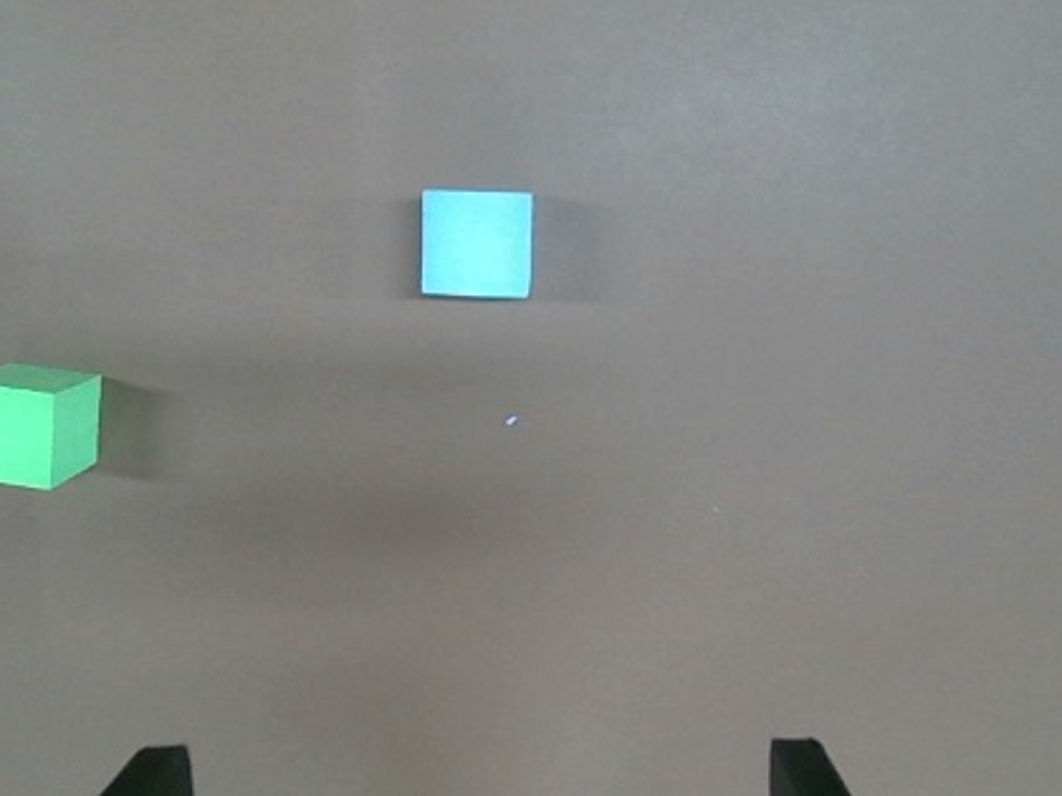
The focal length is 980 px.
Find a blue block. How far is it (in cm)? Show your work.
Position in the image: (476, 233)
Opposite edges: (423, 243), (529, 243)
Size in the image = 529 - 423 = 106 px
True size ≈ 6.0 cm
Depth = focal length · true size / size in the image = 980 · 6.0 / 106 = 55.5 cm
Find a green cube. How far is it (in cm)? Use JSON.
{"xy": [26, 418], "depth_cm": 57.2}
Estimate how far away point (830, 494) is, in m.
0.637
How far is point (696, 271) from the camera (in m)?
0.610
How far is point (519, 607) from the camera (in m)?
0.657
